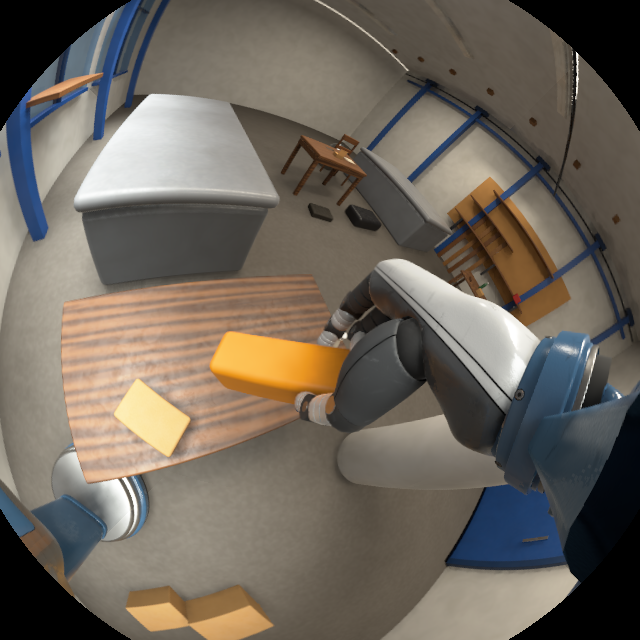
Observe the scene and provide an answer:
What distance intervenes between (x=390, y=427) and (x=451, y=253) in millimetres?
6036

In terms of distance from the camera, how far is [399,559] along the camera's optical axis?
120.7cm

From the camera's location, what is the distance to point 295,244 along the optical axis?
2.447 meters

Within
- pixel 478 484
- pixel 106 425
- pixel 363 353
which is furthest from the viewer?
pixel 478 484

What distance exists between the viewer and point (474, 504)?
6.765ft

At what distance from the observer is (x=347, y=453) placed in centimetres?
144.5

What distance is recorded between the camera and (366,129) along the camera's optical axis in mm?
6594

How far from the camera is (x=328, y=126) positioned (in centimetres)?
660.4

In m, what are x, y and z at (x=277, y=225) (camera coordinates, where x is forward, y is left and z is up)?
(2.444, 0.500, 1.113)

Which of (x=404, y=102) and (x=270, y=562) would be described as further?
(x=404, y=102)

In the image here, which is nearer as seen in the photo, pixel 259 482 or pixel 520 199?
pixel 259 482

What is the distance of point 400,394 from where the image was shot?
103 millimetres

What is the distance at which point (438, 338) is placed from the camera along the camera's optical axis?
82 millimetres

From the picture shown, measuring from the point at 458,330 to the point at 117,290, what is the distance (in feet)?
6.334

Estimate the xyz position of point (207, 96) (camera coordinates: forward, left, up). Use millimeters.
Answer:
(3756, 3472, 6897)

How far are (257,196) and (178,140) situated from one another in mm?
897

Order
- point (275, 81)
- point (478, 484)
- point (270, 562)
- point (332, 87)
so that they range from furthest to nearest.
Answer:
1. point (332, 87)
2. point (275, 81)
3. point (270, 562)
4. point (478, 484)

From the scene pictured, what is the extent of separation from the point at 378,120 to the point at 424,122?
207.6 cm

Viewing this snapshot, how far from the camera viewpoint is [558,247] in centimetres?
306.9

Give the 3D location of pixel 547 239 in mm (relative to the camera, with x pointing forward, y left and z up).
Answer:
(3276, -5757, 2037)

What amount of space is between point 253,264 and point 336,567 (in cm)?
280.5

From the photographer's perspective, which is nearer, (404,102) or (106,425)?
(106,425)

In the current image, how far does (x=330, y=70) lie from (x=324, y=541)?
10623mm
